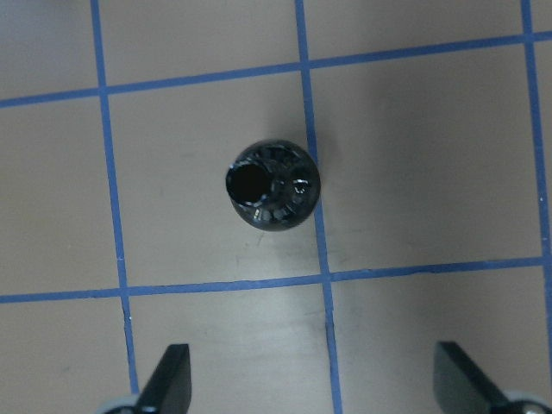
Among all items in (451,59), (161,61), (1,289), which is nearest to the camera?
(451,59)

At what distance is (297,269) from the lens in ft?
1.485

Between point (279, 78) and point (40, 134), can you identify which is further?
point (40, 134)

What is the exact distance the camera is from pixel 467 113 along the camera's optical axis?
42.8cm

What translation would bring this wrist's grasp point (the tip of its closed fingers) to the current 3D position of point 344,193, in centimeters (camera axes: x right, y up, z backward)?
(6.0, 7.3, -28.4)

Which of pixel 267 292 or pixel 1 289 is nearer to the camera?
pixel 267 292

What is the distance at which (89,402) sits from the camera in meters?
0.485

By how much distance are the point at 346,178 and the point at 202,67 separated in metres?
0.207

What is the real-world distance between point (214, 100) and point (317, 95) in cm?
11.8

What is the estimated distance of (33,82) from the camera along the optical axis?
0.476 meters

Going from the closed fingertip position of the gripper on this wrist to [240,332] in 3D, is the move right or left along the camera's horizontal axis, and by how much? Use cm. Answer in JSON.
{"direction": "left", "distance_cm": 5.8}

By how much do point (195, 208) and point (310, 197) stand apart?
0.583 feet

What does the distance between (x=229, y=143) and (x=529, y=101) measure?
0.326 meters

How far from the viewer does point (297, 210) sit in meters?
0.329

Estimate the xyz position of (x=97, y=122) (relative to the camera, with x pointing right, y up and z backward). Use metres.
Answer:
(-0.216, 0.098, -0.470)

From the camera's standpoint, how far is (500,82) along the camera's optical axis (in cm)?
42.4

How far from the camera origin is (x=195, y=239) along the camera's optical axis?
46.4 centimetres

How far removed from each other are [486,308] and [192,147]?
0.372 metres

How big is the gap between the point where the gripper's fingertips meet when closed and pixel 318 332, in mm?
306

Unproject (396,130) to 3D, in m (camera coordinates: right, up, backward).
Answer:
(0.127, 0.083, -0.436)

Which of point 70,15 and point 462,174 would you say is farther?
point 70,15

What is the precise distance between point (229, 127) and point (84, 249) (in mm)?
229

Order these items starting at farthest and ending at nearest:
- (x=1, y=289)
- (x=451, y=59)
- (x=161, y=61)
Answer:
(x=1, y=289), (x=161, y=61), (x=451, y=59)

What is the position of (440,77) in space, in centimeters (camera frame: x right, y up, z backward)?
(17.3, 13.9, -43.0)

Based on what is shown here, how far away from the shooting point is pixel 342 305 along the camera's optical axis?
0.449 meters

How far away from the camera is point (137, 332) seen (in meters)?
0.475

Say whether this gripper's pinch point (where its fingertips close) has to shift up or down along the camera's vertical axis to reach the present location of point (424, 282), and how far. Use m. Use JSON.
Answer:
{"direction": "down", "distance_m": 0.026}
